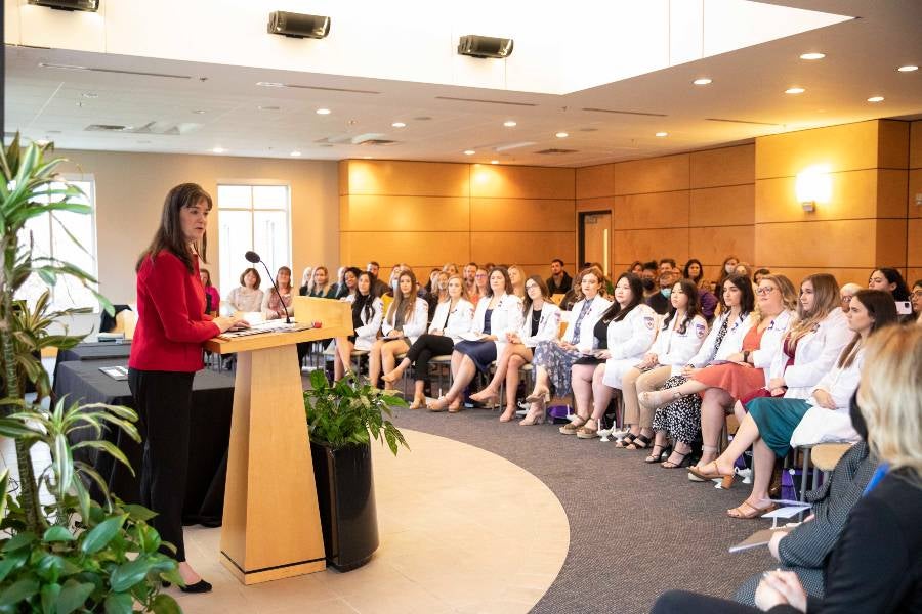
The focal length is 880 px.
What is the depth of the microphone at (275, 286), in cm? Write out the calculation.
Edge pixels: (254, 250), (279, 318)
True span across the view ≈ 32.1 cm
Span in the image = √((279 − 254)² + (318 − 250)²) = 72 px
Depth = focal length × true span ÷ span in the image = 880 × 32.1 ÷ 72 = 392.3 cm
